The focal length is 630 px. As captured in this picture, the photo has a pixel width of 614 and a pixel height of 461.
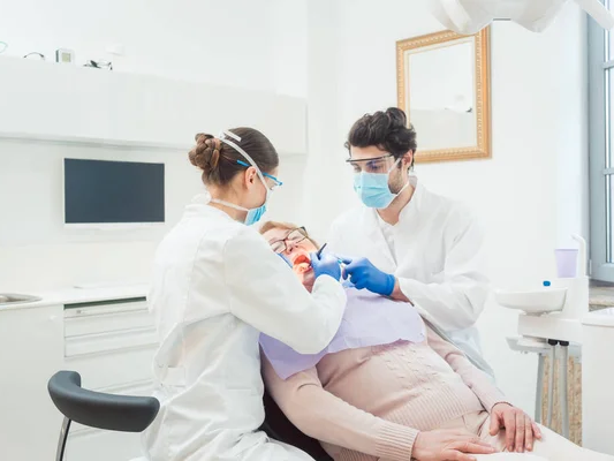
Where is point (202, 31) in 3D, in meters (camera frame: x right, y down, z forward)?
(-0.68, -1.30, 4.10)

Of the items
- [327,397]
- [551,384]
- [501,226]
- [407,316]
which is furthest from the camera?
[501,226]

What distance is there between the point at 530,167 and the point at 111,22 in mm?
2521

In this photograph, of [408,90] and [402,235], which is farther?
[408,90]

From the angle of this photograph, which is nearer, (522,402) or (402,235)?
(402,235)

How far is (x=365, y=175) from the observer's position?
2.13 metres

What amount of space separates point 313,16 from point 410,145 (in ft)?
7.48

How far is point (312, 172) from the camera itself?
4176 millimetres

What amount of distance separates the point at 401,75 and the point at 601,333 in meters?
2.48

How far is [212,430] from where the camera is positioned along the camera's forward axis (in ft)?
4.40

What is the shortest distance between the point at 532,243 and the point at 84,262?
2.44 meters

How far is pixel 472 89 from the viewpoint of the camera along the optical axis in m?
3.44

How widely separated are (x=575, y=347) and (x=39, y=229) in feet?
8.93

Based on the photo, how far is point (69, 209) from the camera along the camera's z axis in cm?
342

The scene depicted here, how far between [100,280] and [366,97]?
1.98 m

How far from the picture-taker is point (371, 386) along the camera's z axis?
1.53 m

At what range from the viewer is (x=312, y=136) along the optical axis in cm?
414

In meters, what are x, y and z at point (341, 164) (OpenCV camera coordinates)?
(0.23, -0.45, 4.24)

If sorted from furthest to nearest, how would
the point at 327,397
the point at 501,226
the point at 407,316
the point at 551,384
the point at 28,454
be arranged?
the point at 501,226
the point at 28,454
the point at 551,384
the point at 407,316
the point at 327,397

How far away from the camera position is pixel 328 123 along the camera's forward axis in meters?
4.19

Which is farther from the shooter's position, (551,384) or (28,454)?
(28,454)

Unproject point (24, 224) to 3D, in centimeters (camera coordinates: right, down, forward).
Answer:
(-150, -3, 335)

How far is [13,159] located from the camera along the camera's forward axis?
3.31 m
